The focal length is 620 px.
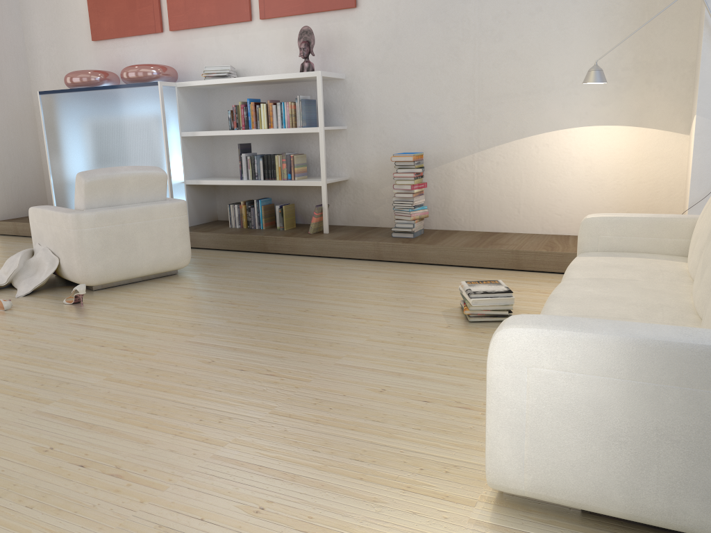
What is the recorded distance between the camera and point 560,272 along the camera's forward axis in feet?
14.6

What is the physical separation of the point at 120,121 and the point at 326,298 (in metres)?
3.31

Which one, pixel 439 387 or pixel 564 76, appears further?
pixel 564 76

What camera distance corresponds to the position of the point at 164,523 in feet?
5.74

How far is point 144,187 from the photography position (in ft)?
14.9

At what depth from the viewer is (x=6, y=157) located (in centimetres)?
718

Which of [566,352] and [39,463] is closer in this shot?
[566,352]

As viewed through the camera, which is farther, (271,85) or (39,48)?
(39,48)

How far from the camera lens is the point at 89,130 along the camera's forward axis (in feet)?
20.4

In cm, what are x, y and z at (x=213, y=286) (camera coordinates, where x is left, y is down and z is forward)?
(102, 15, 441)

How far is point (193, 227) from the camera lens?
20.0 feet

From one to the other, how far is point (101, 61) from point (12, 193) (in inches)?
75.7

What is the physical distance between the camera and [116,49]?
6.70 metres

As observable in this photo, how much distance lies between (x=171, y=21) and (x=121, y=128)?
124cm

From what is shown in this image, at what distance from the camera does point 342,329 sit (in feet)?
11.1

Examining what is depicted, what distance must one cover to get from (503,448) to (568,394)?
0.81ft

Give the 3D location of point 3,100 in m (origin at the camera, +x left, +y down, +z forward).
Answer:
(4.06, -1.91, 7.10)

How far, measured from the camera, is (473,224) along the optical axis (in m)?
5.37

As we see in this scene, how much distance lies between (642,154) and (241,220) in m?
3.57

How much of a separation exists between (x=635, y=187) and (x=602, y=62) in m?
0.98

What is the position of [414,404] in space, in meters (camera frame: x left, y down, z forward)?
(-0.23, 0.55, 2.44)

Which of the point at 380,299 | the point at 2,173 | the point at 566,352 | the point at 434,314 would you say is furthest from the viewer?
the point at 2,173

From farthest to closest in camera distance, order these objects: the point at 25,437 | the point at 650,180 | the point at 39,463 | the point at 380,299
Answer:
the point at 650,180 → the point at 380,299 → the point at 25,437 → the point at 39,463
